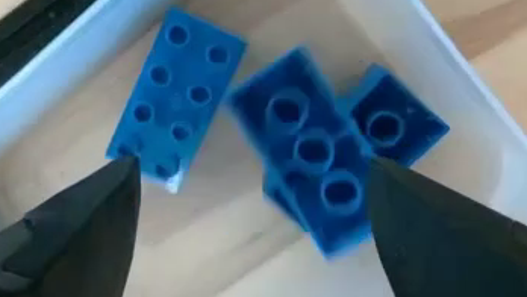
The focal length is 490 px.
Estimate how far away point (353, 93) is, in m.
0.180
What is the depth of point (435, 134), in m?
0.169
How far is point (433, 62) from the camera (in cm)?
18.9
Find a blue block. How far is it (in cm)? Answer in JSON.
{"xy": [191, 62], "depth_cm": 17.9}
